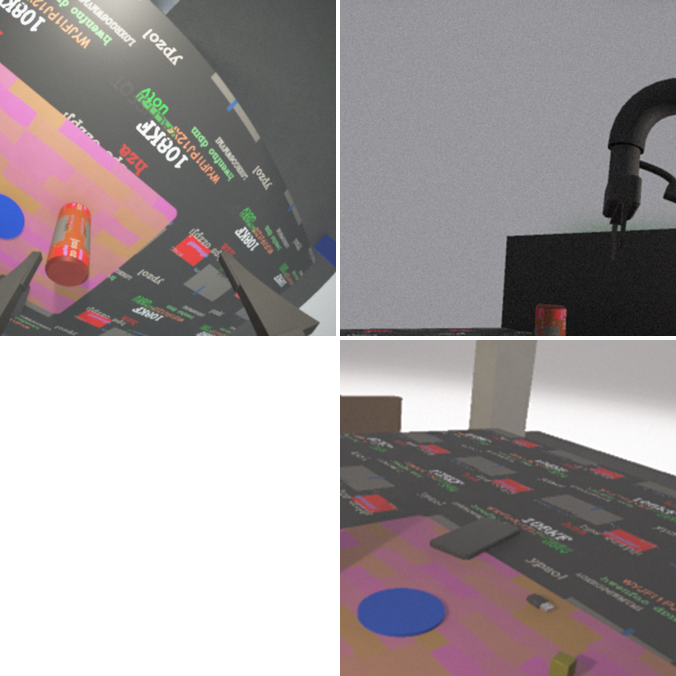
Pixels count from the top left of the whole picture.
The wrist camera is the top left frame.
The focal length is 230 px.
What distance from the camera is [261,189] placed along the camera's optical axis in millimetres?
435

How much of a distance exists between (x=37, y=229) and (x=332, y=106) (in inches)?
91.29

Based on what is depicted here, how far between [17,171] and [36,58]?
0.567ft

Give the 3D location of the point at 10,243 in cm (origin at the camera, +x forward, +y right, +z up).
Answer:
(32.4, -28.1, -14.2)

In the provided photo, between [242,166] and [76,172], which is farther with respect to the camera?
[242,166]

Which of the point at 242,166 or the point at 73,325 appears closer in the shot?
the point at 242,166

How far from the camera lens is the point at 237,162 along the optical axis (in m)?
0.395

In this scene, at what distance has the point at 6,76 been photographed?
0.788 feet

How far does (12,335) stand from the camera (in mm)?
416

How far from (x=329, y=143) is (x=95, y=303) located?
89.47 inches

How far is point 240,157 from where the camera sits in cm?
39.3

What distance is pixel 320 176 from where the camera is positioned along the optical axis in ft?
6.293

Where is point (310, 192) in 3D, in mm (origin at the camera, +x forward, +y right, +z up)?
(1935, 1411, -228)

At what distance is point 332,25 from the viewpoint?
4.699 ft

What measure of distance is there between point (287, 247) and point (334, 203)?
2.343m

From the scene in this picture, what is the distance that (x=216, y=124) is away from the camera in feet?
1.174

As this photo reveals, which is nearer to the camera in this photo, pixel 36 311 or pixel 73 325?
pixel 36 311

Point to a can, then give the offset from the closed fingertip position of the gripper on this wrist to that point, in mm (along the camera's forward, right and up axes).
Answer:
[70, 246], offset (111, -89, -39)

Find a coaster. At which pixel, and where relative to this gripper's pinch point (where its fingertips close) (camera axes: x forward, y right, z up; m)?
(1, 216), offset (0.176, -0.254, -0.029)
